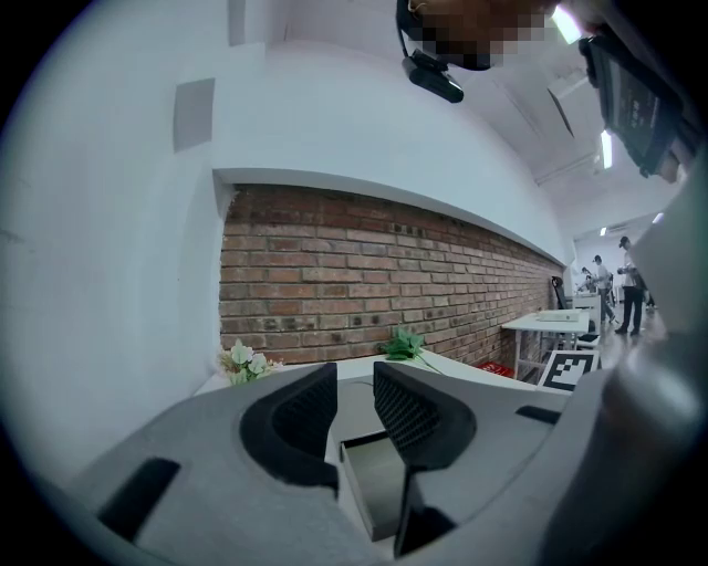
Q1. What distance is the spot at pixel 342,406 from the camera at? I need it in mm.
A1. 256

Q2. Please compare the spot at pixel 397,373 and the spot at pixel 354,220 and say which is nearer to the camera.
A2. spot at pixel 397,373

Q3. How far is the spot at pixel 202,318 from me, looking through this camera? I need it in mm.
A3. 391

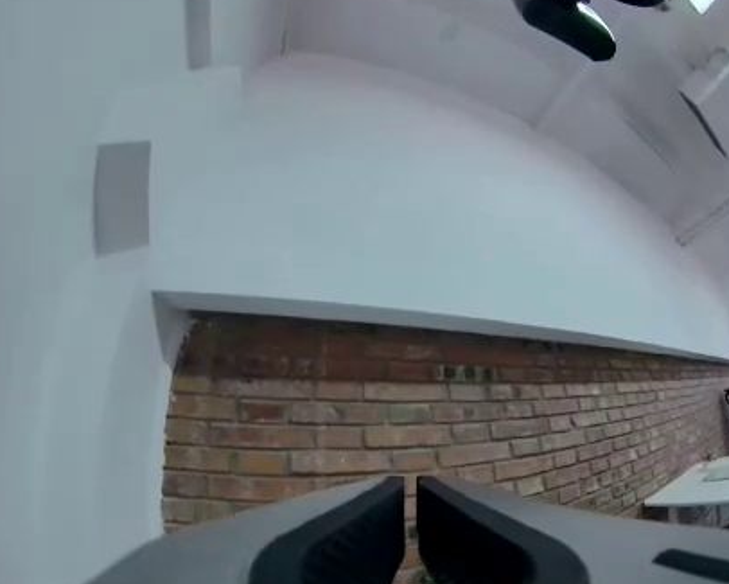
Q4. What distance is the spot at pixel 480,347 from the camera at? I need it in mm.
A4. 769

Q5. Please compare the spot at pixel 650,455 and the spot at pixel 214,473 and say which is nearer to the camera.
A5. spot at pixel 214,473

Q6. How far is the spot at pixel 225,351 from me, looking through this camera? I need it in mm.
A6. 639

